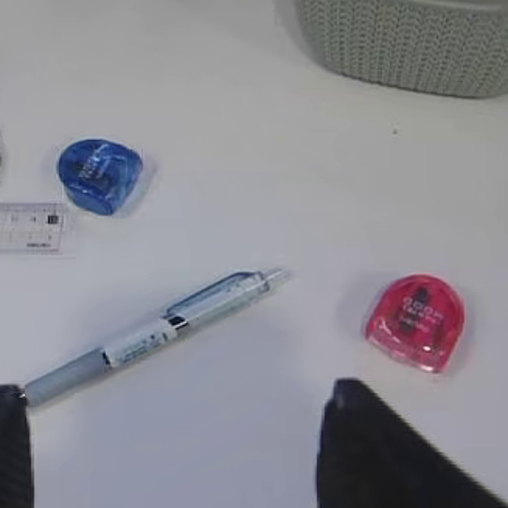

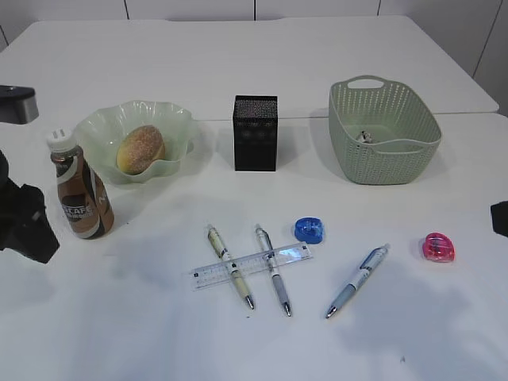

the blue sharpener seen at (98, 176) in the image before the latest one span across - 4.3 centimeters
